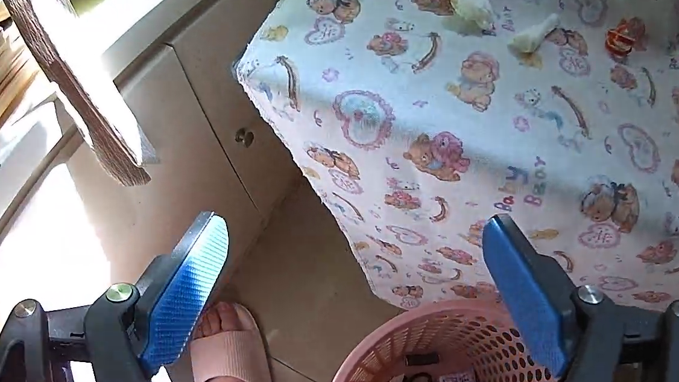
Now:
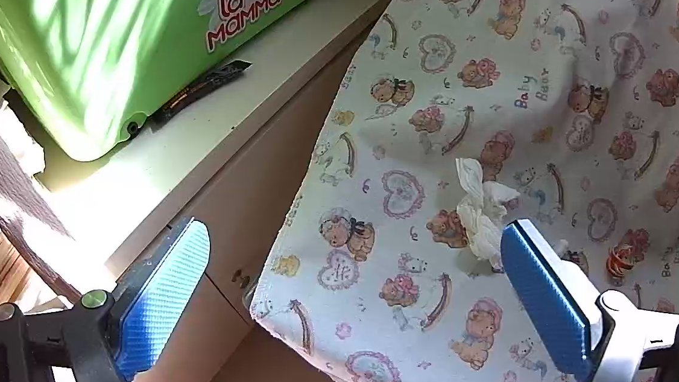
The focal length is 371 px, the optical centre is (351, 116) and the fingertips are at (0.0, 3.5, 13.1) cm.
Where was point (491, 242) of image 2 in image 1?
[476, 1]
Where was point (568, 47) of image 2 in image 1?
out of view
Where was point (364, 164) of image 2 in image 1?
out of view
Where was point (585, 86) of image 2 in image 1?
out of view
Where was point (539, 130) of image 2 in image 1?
out of view
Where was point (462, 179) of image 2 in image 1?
out of view
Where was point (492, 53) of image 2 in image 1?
out of view
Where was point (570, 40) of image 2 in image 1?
out of view
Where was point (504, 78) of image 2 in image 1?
out of view
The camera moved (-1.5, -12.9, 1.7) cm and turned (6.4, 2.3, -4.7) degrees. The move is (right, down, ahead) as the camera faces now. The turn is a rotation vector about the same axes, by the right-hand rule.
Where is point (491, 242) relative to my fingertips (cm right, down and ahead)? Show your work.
In image 1: (476, 1)
Lens distortion: too large to triangulate
Depth by eye ≈ 22.4 cm
Right of the camera ≈ 9.3 cm
Down from the camera ≈ 8.4 cm
Offset = (right, down, depth) − fingertips = (9.3, 8.4, 22.4) − (0.0, 3.5, 13.1) = (9.3, 4.9, 9.3) cm
Between the fingers? no
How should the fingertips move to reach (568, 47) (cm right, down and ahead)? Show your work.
In image 1: out of view, so can't triangulate
Depth by eye ≈ 24.0 cm
Right of the camera ≈ 16.2 cm
Down from the camera ≈ -5.1 cm
Offset = (right, down, depth) − fingertips = (16.2, -5.1, 24.0) − (0.0, 3.5, 13.1) = (16.2, -8.6, 10.9) cm
Between the fingers? no
